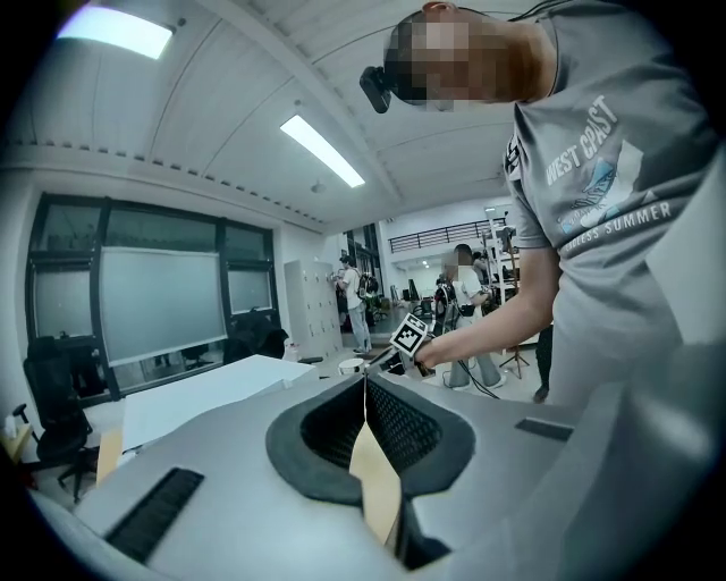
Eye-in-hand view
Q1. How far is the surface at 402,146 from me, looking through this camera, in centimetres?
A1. 178.7cm

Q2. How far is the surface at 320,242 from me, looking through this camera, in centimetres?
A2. 389.1cm

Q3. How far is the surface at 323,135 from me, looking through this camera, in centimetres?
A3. 117.2cm

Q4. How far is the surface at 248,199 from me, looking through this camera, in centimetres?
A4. 221.2cm

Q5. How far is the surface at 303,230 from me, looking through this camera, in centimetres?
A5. 341.9cm

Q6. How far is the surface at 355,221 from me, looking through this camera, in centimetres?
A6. 362.4cm

